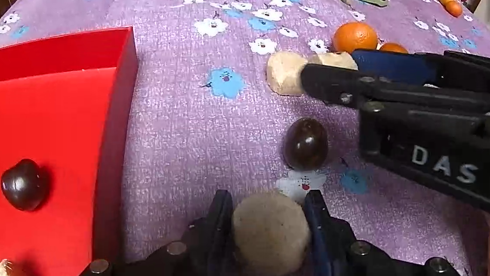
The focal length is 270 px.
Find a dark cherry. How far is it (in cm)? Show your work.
Pixel: (306, 144)
Edge pixels: (305, 117), (305, 170)
Span in pixels = 170 - 117 = 53 px
Physical span ≈ 2.7 cm
Depth = focal length · physical span / span in pixels = 270 · 2.7 / 53 = 13.8 cm
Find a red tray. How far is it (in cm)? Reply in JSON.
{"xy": [53, 101], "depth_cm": 14.0}
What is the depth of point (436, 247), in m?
0.12
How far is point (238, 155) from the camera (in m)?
0.14
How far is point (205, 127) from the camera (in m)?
0.15
